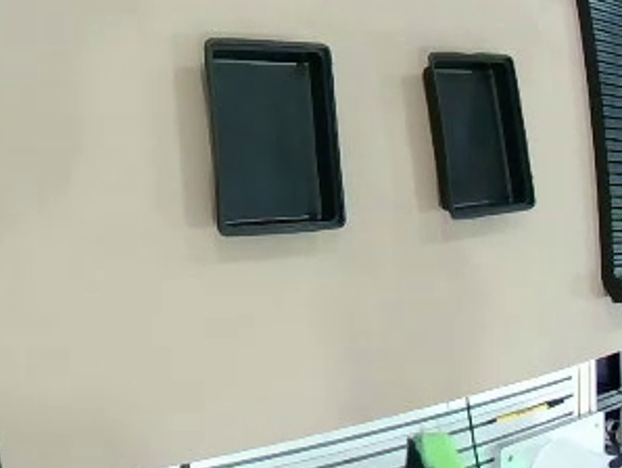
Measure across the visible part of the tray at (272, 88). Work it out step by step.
True size ≈ 18.7 cm
Edges: (267, 42), (281, 230)
Apparent size = √((281 - 267)² + (230 - 42)²) = 189 px
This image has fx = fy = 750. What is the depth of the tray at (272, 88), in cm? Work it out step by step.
Distance from the camera = focal length × true size / apparent size = 750 × 18.7 / 189 = 74.2 cm
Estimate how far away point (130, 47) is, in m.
0.70
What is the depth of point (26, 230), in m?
0.65
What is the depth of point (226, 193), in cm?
72.8
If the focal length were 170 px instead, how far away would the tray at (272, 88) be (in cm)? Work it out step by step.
Distance from the camera = focal length × true size / apparent size = 170 × 18.7 / 189 = 16.8 cm
